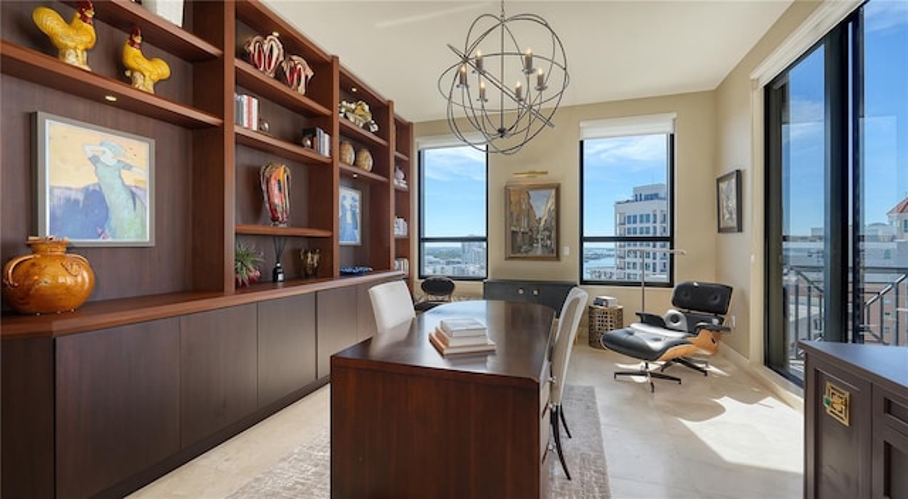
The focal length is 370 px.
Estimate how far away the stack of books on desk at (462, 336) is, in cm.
161.9
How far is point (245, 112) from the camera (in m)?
2.766
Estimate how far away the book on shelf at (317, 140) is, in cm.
348.0
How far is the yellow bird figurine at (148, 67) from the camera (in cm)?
214.3
